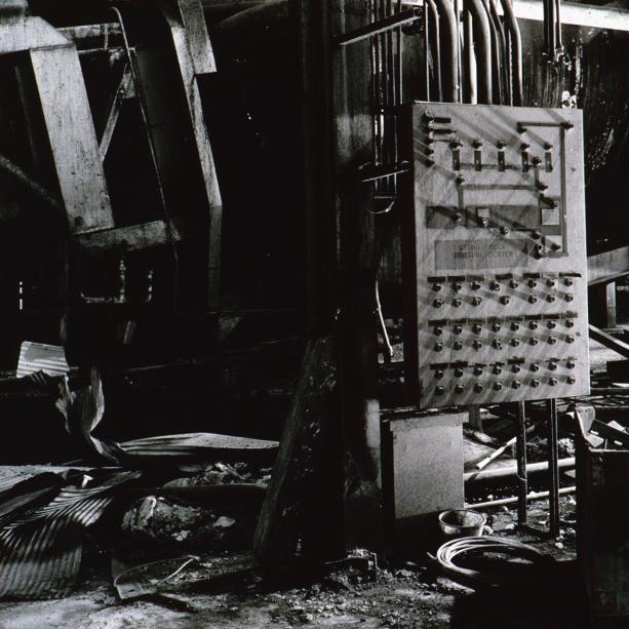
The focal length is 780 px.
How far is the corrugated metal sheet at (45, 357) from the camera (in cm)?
542.2
